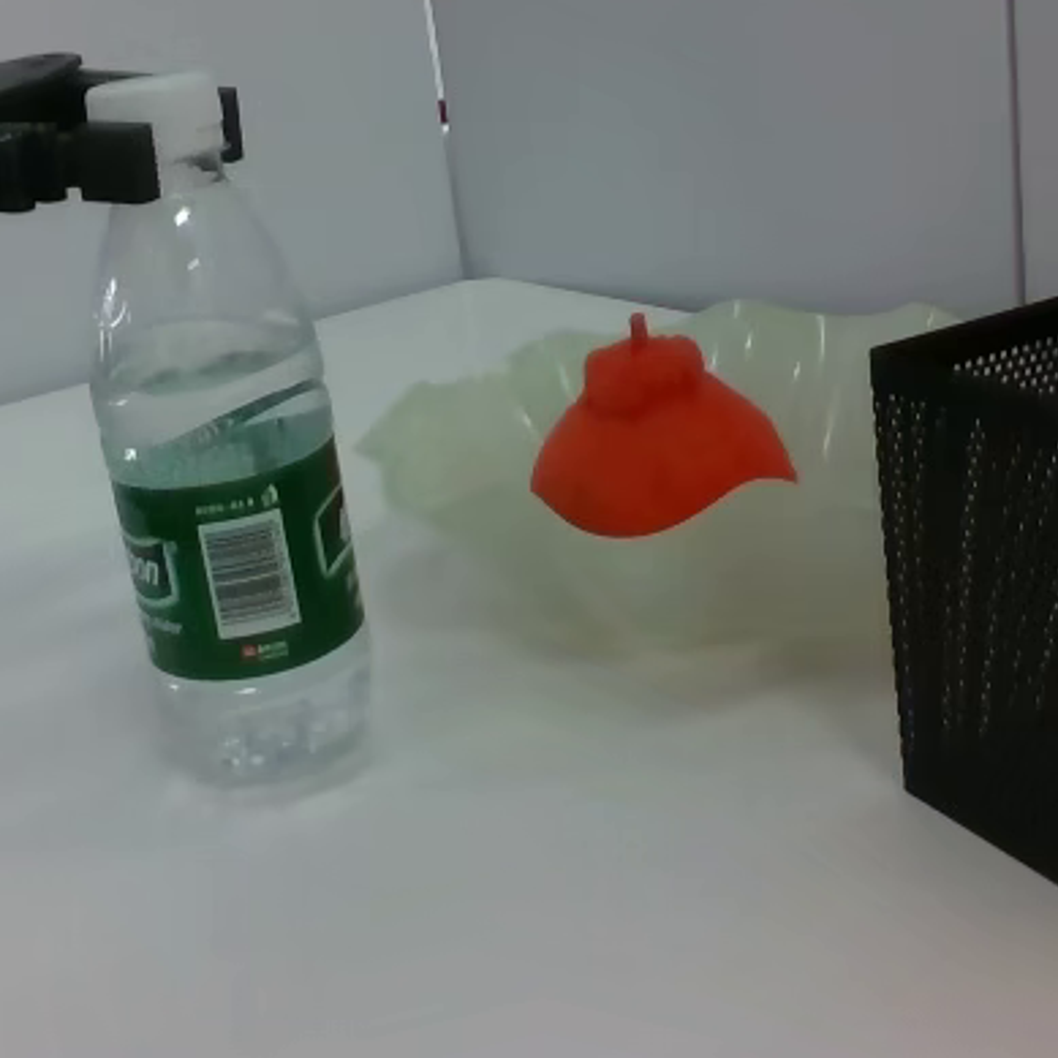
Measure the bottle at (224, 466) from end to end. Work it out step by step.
Physical size ≈ 17.7 cm
Opposite edges: (147, 79), (287, 778)
Size in the image = √((287 − 147)² + (778 − 79)²) = 713 px
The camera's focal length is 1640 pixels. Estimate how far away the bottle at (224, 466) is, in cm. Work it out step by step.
Depth = focal length × physical size ÷ size in the image = 1640 × 17.7 ÷ 713 = 40.7 cm
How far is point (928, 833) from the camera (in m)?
0.375
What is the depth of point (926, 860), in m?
0.364
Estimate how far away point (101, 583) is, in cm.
61.8
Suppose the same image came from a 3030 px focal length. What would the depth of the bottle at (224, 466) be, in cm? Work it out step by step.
Depth = focal length × physical size ÷ size in the image = 3030 × 17.7 ÷ 713 = 75.2 cm
